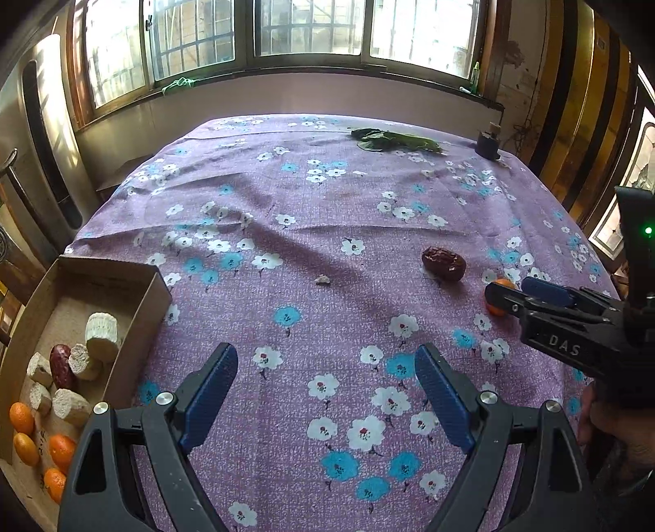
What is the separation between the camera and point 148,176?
0.340m

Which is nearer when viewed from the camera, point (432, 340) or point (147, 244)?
point (432, 340)

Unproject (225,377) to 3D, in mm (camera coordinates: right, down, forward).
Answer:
(-43, 43, 95)

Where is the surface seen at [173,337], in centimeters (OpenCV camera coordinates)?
(-12.6, 5.0, 17.4)

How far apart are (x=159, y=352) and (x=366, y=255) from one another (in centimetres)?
20.4

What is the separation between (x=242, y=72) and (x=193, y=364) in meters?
1.314

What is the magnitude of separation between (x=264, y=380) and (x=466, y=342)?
0.150 metres

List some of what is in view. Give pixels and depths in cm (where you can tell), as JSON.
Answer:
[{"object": "orange", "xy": [500, 311]}, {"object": "cardboard box", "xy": [139, 303]}, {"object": "small crumb", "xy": [322, 280], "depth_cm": 21.3}, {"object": "date", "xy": [443, 263], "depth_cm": 20.9}]

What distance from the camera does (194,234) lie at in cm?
24.5

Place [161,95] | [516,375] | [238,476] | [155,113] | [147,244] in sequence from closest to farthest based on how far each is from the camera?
[238,476], [516,375], [147,244], [161,95], [155,113]

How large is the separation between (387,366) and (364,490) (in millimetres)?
91

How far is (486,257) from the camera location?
24.0 cm

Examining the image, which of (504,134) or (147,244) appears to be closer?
(147,244)

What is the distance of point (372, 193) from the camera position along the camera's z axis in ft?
1.008

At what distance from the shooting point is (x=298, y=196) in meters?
0.298

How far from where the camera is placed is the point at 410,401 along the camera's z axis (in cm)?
15.2

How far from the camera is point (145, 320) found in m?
0.153

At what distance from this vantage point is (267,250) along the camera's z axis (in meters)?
0.237
